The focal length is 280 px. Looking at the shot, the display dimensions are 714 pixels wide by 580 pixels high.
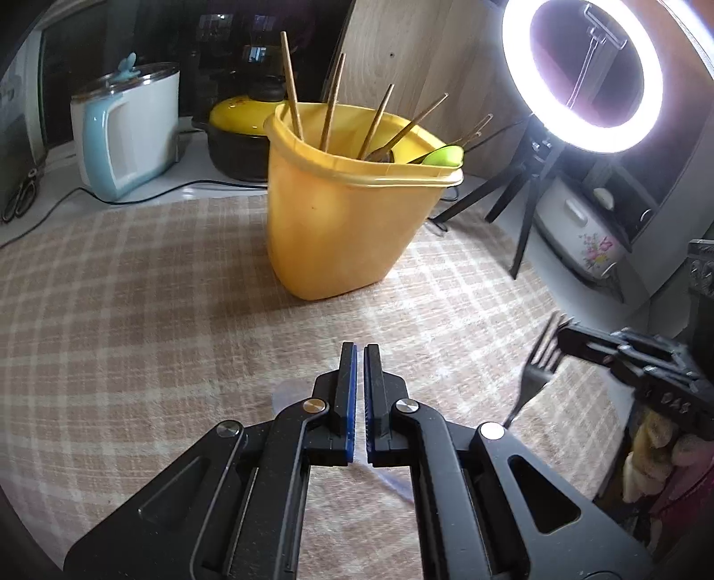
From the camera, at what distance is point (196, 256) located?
9.24 inches

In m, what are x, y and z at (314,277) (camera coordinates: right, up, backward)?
(-0.034, 0.004, -0.217)

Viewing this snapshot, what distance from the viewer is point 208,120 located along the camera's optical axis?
0.888 ft

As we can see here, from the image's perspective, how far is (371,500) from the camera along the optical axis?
150 millimetres

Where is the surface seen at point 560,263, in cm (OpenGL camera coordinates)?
(45.5, 4.3, -49.4)

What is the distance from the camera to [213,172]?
1.064ft

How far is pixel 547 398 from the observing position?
9.75 inches

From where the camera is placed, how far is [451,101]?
44.8cm

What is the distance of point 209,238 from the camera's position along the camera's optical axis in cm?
25.3

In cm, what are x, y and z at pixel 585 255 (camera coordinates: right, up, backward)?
(48.7, 5.8, -43.7)

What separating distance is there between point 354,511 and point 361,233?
19.9 centimetres

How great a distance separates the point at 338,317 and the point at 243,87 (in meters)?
0.472

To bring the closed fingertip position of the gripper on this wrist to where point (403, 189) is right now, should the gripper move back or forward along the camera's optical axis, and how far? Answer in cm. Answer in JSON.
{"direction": "forward", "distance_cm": 3.4}

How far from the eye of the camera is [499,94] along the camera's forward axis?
0.461 metres

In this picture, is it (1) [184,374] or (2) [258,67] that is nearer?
(1) [184,374]

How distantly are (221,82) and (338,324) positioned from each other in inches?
19.20

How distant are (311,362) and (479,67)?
2.009 feet

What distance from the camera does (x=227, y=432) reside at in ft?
0.209

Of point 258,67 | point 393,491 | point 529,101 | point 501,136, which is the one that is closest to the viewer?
point 393,491

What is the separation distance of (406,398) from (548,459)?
26.6 cm

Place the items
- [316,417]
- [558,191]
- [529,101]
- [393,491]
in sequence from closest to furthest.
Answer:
[316,417] < [393,491] < [529,101] < [558,191]

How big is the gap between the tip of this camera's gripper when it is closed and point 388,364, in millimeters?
108

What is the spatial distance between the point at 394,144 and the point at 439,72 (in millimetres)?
331

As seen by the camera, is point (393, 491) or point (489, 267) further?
point (489, 267)

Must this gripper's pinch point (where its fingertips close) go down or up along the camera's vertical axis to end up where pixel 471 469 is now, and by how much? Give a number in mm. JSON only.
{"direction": "down", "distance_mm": 19}

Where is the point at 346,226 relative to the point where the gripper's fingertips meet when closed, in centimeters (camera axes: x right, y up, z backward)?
(-0.7, 7.1, -4.4)

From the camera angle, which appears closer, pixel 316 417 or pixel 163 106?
pixel 316 417
